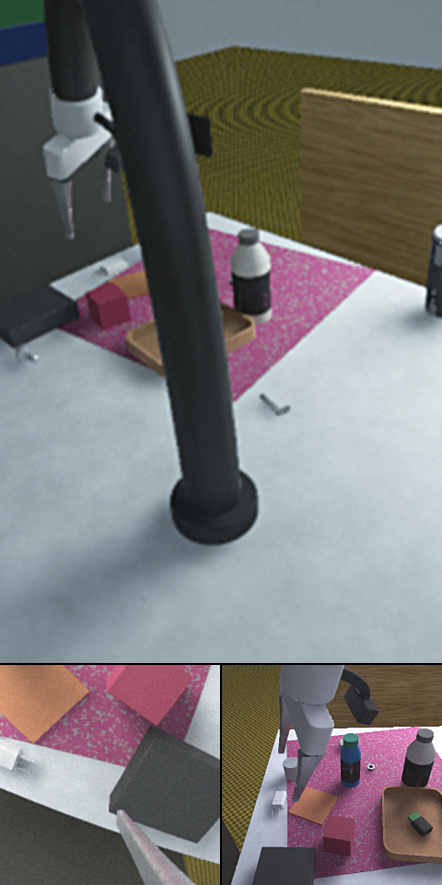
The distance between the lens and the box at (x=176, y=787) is 9.9 inches.
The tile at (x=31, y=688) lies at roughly 8.9 inches from the camera.
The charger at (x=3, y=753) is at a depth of 9.8 inches.
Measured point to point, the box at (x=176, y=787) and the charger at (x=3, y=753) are 6.7 inches apart.
